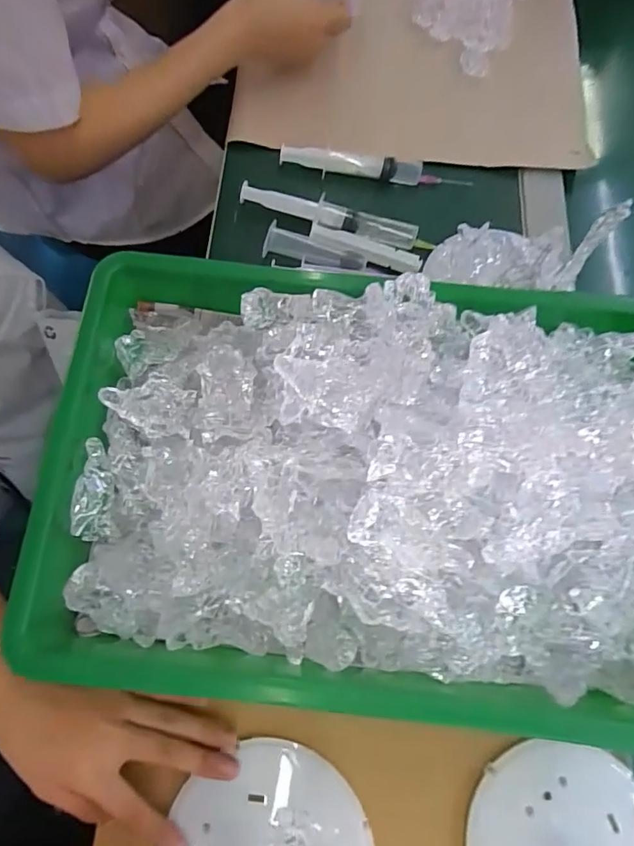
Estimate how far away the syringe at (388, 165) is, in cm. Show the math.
Opposite edges: (280, 152), (471, 184)
Actual span ≈ 19.1 cm
Apparent span = √((471 − 280)² + (184 − 152)²) = 194 px
Focal length ≈ 490 px
Distance from the camera = focal length × actual span / apparent span = 490 × 19.1 / 194 = 48.2 cm
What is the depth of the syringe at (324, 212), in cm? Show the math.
Opposite edges: (240, 189), (431, 244)
Actual span ≈ 18.8 cm
Apparent span = √((431 − 240)² + (244 − 189)²) = 199 px
Distance from the camera = focal length × actual span / apparent span = 490 × 18.8 / 199 = 46.3 cm
